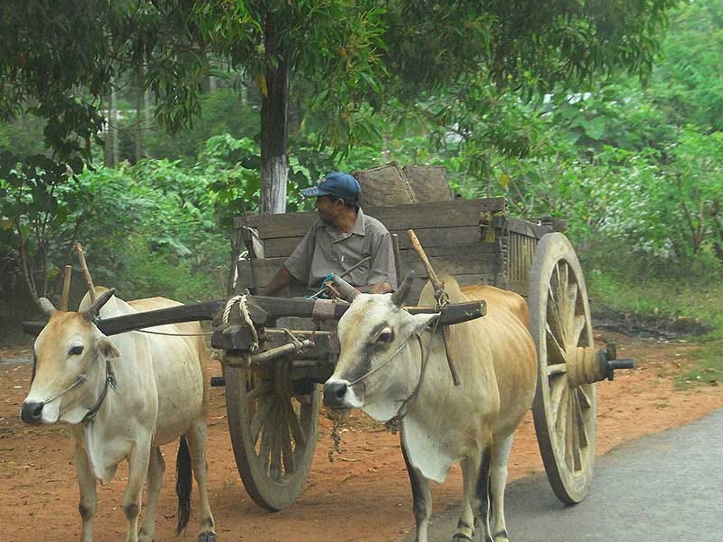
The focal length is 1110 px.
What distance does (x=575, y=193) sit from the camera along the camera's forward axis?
1638 cm

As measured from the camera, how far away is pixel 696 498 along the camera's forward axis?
6.45 metres

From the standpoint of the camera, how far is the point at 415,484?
5170 mm

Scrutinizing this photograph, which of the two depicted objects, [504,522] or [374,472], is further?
[374,472]

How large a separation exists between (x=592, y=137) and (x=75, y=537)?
53.4 ft

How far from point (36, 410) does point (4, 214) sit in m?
5.75

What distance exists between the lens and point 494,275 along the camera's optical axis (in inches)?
254

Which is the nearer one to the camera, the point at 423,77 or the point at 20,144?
the point at 423,77

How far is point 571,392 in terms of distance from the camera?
22.7 feet

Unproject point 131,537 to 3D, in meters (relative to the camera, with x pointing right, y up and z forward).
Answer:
(-1.12, -1.30, 5.39)

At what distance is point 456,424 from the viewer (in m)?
5.31

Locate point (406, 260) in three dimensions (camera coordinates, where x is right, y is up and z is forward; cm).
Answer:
(26, 6, 663)

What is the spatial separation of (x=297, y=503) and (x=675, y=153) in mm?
10581

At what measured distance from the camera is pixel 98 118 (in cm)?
941

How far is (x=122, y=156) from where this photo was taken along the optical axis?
23.2 metres

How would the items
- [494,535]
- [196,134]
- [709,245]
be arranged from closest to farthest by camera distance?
[494,535]
[709,245]
[196,134]

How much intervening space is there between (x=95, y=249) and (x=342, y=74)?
730 cm

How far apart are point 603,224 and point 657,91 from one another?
7.40 meters

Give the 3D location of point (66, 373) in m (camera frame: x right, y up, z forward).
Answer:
(-1.36, -0.47, 5.04)

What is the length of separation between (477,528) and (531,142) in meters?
6.22

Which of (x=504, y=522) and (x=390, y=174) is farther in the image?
(x=390, y=174)

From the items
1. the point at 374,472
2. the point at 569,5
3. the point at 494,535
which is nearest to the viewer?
the point at 494,535

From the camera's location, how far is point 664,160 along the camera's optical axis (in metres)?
22.8
